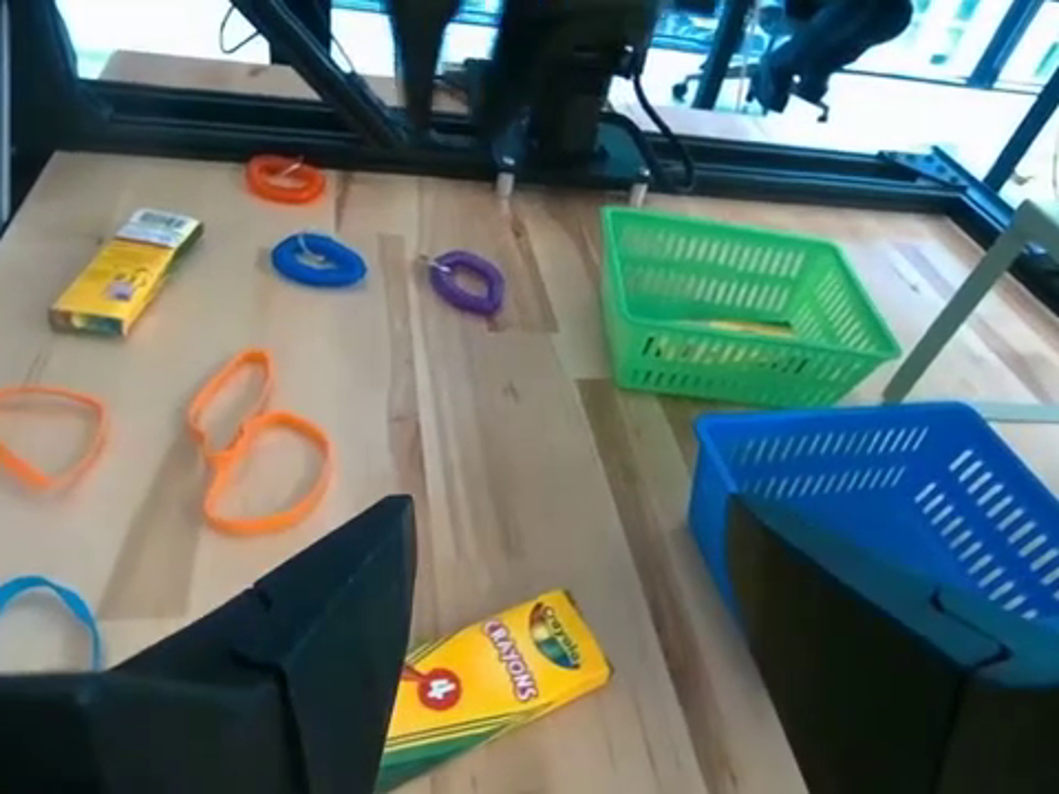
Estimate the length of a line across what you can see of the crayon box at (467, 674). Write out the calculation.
Physical size ≈ 3.8 cm
Edges: (449, 636), (497, 735)
Size in the image = √((497 - 449)² + (735 - 636)²) = 110 px
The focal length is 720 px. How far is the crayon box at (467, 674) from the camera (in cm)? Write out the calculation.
Distance from the camera = focal length · physical size / size in the image = 720 · 3.8 / 110 = 24.9 cm
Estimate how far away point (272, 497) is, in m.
0.308
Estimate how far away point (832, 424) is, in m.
0.325
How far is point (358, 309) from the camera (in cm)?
41.1
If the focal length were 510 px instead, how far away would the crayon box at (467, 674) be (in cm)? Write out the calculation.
Distance from the camera = focal length · physical size / size in the image = 510 · 3.8 / 110 = 17.6 cm
